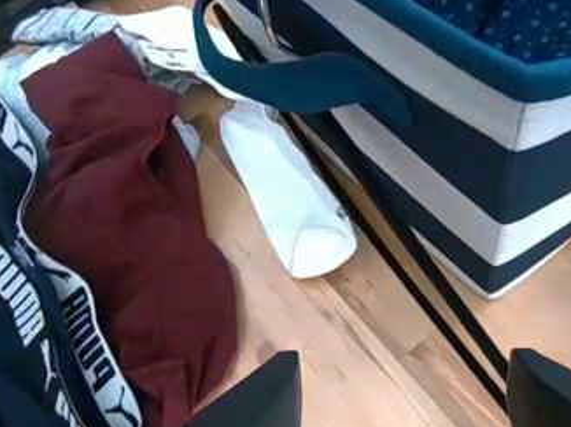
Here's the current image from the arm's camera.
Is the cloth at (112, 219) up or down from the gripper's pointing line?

Move down.

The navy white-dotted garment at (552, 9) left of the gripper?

No

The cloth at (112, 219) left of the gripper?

Yes

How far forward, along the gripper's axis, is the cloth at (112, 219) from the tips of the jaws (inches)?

12.2 in in the pointing direction.

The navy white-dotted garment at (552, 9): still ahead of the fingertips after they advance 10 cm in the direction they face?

Yes

